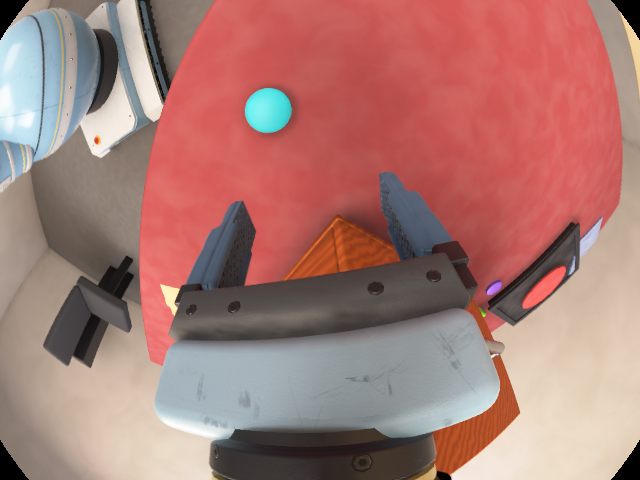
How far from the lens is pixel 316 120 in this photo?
0.198 metres

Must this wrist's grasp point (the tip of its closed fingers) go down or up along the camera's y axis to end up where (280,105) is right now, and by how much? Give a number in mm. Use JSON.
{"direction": "up", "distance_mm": 96}

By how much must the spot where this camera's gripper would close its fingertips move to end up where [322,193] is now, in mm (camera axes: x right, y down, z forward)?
(7, -27, 99)

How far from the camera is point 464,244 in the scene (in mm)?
311

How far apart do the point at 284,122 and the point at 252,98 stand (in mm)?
38

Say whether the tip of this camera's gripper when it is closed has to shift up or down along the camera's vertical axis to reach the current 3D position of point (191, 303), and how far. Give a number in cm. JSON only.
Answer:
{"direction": "down", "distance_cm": 4.7}

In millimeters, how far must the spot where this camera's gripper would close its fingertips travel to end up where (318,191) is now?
102

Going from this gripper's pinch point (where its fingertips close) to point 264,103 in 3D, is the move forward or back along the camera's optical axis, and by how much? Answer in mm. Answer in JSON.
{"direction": "forward", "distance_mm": 24}

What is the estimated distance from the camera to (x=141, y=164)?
35.03 inches

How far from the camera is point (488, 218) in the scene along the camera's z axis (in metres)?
0.280

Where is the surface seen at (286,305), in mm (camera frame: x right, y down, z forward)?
(-10, 19, 63)

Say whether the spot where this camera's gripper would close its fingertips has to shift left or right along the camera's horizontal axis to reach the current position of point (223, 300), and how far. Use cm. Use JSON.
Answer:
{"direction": "left", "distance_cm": 2.7}

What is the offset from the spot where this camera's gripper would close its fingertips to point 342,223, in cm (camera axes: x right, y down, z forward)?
(3.0, 0.6, 10.3)

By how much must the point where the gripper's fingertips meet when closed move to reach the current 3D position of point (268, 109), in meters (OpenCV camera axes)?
(-0.042, -0.094, 0.028)

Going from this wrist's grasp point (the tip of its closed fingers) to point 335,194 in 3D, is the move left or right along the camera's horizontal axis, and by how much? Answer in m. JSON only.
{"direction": "right", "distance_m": 0.022}

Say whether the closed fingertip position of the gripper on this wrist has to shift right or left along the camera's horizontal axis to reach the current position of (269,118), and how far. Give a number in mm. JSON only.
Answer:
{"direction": "left", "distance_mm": 42}

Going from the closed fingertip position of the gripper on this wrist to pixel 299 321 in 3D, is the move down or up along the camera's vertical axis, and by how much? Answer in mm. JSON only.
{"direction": "down", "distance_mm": 47}

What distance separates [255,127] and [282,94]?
1.60 inches

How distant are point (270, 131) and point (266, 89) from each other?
0.041 metres

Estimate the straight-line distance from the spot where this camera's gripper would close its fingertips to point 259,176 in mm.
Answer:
111
